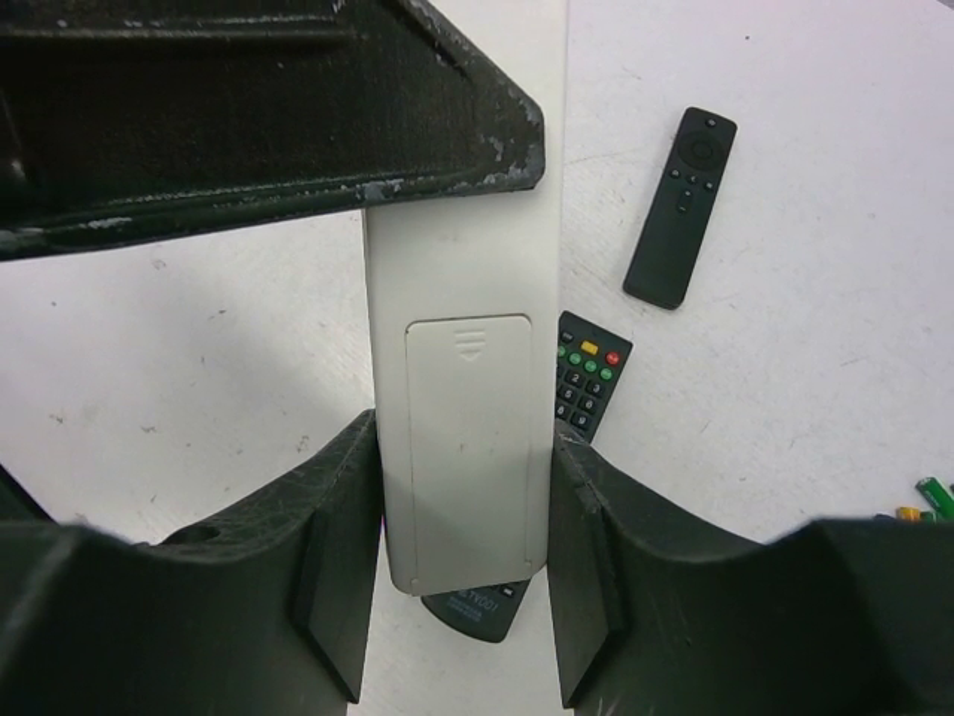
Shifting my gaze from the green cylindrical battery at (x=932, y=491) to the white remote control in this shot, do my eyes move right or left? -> Left.
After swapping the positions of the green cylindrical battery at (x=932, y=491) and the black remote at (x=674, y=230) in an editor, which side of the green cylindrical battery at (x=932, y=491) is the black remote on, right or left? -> Right.
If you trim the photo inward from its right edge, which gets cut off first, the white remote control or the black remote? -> The black remote.
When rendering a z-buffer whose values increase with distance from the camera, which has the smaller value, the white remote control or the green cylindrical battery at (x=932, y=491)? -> The white remote control.
